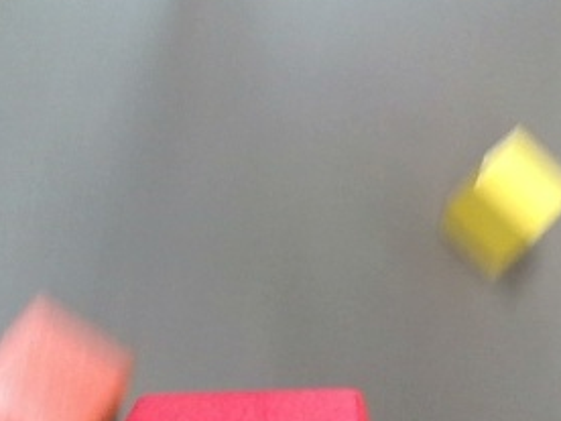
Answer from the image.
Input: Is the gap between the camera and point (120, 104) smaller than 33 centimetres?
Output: No
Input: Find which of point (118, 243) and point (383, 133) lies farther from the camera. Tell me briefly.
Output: Point (383, 133) is more distant.
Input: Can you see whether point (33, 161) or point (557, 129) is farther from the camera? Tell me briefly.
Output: The more distant is point (557, 129).
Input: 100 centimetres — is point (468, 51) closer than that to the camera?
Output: Yes
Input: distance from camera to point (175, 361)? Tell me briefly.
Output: The camera is 38.2 centimetres from point (175, 361).
